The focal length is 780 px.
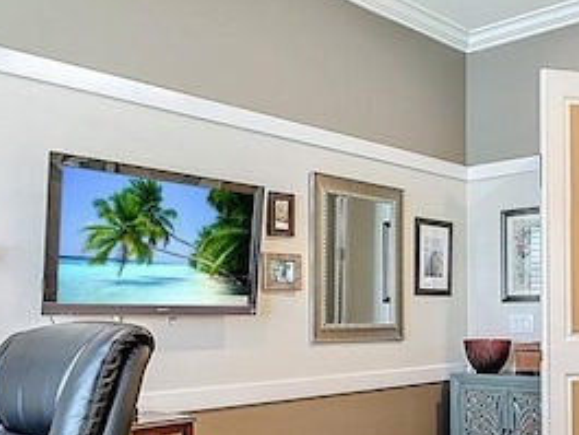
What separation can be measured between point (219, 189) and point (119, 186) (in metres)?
0.51

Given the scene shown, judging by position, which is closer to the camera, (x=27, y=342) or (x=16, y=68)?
(x=27, y=342)

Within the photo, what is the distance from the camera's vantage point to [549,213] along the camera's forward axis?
4.18 m

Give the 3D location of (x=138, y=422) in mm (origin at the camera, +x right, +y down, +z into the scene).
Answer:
(-583, 810, 3073)

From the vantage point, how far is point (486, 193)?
5.12 meters

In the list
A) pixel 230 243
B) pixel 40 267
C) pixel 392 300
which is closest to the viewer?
pixel 40 267

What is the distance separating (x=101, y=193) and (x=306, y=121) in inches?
52.9

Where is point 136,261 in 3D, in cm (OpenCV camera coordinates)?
(-63, 19, 338)

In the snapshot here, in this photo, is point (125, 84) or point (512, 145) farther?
point (512, 145)

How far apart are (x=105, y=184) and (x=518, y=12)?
2903 mm

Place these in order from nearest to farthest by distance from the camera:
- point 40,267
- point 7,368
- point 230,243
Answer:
point 7,368
point 40,267
point 230,243

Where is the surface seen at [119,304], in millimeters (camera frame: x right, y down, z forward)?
(-694, 372, 3320)

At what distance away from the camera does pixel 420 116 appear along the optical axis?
16.2 ft

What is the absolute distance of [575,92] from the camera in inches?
167

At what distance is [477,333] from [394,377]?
0.83 m

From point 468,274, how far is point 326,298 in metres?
1.34

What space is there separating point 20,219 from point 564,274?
8.94 ft

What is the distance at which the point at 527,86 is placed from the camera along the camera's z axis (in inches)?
197

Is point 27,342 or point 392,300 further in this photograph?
point 392,300

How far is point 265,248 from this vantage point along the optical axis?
13.1 ft

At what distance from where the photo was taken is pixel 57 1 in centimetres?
338

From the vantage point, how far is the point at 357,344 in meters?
4.37

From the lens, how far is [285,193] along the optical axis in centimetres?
408
